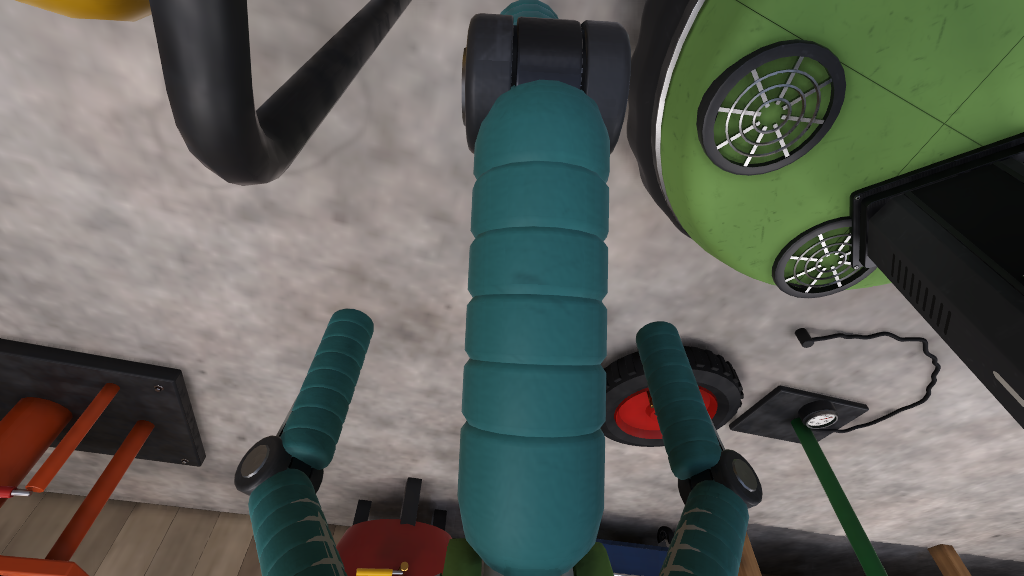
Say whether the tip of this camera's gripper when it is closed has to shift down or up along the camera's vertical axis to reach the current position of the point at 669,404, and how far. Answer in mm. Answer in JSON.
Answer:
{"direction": "down", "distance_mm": 41}

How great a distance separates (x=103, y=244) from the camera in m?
0.886

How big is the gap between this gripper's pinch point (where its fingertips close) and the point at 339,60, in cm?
27.1

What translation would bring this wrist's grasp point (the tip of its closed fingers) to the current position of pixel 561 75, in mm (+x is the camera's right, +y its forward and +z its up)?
(5, -88, 11)

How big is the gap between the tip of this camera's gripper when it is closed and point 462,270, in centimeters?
80.6

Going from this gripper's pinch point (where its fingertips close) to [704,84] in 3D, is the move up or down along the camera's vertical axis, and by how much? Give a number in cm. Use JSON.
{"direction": "up", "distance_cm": 19.9}

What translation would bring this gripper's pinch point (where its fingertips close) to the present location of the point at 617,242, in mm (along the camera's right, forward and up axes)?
(206, 748, 80)

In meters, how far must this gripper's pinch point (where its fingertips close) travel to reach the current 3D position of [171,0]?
0.136

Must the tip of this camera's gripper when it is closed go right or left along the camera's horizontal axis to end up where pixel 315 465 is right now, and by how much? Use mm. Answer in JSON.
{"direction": "left", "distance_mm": 50}

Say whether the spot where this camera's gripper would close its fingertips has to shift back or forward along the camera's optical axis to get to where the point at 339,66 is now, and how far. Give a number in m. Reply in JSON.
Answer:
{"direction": "forward", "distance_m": 0.184}

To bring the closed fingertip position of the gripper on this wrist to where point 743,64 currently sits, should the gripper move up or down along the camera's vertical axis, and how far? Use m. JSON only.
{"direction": "up", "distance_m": 0.202}

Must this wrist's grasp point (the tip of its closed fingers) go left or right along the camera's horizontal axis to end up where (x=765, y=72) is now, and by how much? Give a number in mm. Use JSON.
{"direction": "right", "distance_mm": 246}

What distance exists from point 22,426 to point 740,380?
6.014 ft

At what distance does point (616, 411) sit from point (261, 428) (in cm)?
105.4

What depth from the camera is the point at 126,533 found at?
167.4cm

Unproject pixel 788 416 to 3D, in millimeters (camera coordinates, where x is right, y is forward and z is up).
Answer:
(781, 1275, -363)

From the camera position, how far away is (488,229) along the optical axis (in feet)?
0.138

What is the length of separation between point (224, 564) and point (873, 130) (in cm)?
225.9

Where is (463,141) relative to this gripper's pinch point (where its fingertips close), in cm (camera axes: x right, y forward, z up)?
(-7.9, 60.7, 23.1)

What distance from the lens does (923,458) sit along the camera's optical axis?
1.488 metres
